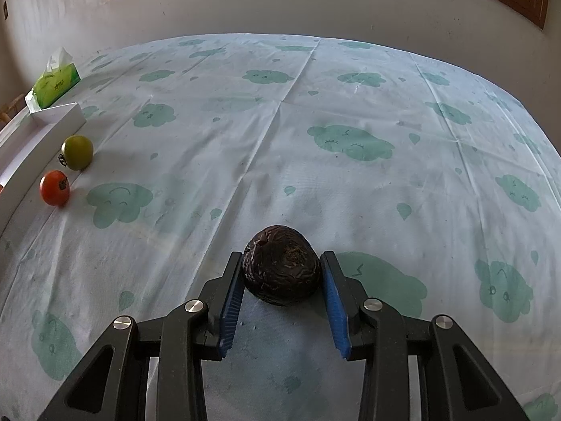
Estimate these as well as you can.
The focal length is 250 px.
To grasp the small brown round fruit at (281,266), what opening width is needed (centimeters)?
3.4
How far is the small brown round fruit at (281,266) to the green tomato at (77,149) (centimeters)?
21.2
